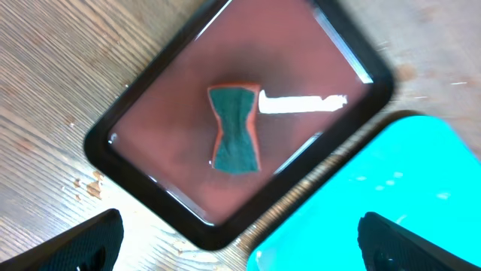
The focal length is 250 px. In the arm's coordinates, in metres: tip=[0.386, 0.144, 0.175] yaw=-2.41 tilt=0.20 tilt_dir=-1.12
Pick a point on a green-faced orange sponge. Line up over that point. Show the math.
Green-faced orange sponge: at (233, 97)
Where the gripper would land: (232, 129)
Gap right in the image ~ 0.002 m
Gap up in the image ~ 0.032 m
Image right, in the arm's axes = (cos(yaw), sin(yaw)) = (cos(-2.41), sin(-2.41)) = (-0.744, -0.668)
Image up, in the arm's axes = (-sin(yaw), cos(yaw)) = (0.668, -0.744)
Move = gap right * image right + gap up * image up = 0.002 * (-0.744, -0.668) + 0.032 * (0.668, -0.744) = (0.020, -0.025) m
New position = tip + move = (0.386, 0.144) + (0.020, -0.025) = (0.406, 0.119) m
Length of the move = sqrt(0.020**2 + (-0.025)**2) = 0.032 m
Lined up to begin with (within 0.02 m)? 0.032 >= 0.02, so no
